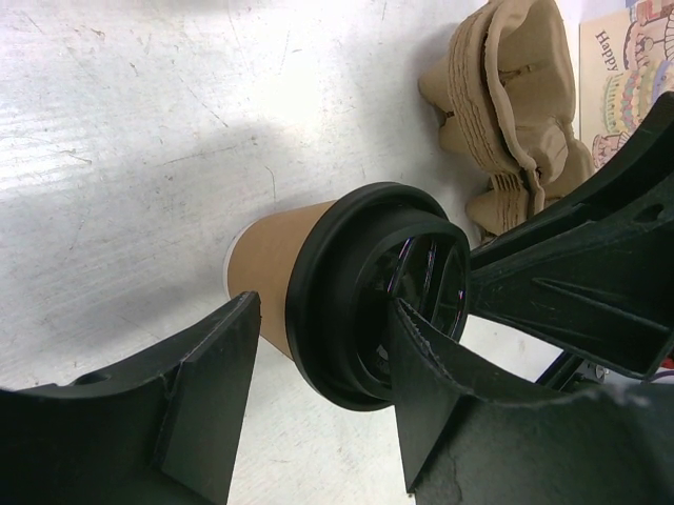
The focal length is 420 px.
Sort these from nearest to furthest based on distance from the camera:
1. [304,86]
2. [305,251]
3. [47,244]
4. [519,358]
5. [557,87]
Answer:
[305,251] → [47,244] → [304,86] → [557,87] → [519,358]

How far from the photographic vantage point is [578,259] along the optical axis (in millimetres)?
157

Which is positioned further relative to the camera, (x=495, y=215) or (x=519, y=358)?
(x=519, y=358)

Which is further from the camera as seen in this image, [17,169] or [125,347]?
[125,347]

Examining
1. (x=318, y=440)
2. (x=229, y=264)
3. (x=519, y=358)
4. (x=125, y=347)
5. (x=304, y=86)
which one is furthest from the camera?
(x=519, y=358)

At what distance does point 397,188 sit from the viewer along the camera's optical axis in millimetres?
156

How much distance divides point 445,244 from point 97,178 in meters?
0.15

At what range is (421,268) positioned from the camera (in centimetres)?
15.3

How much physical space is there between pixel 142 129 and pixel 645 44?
1.550 ft

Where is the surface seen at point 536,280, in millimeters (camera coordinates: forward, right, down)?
(166, 81, 9)

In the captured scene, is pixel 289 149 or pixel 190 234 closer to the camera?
pixel 190 234

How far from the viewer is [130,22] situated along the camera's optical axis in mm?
178

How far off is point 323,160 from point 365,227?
0.12 meters

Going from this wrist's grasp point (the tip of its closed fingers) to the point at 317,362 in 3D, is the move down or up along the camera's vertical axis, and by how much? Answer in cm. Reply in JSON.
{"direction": "down", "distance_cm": 2.0}

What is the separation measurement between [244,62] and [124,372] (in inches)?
7.20

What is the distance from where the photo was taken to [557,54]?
28.2 centimetres

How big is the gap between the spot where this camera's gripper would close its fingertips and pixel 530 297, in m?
0.09

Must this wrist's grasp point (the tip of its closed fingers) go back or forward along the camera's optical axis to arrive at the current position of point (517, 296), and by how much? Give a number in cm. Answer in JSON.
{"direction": "forward", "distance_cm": 2.1}

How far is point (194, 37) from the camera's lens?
0.20m

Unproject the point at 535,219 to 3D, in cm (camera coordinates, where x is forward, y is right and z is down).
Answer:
(19.1, 9.3, -1.8)

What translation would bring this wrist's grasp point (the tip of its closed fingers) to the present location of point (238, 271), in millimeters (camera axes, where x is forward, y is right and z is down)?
(49, -41, -10)

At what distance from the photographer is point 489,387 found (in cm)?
7.0

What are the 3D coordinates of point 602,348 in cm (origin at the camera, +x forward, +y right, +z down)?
(16.5, 10.8, 3.7)

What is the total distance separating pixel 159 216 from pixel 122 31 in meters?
0.08

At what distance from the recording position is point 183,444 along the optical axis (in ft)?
0.26

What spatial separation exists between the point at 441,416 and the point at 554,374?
477mm

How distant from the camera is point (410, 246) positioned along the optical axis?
0.14 meters
